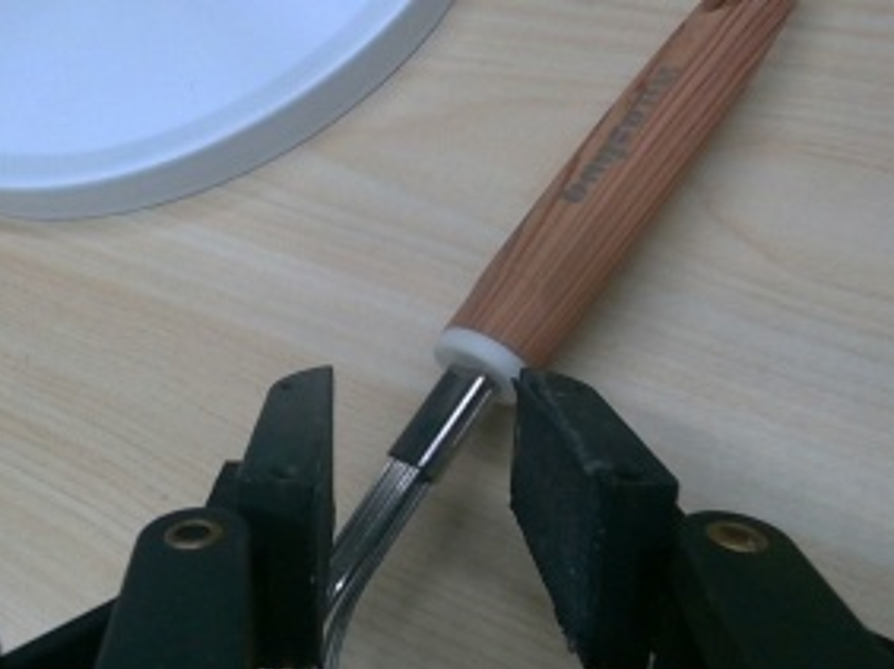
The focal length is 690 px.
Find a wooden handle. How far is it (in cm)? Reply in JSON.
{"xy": [546, 274], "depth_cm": 12.3}
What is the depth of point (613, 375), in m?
0.134
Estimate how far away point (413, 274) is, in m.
0.152
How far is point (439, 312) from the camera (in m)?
0.147
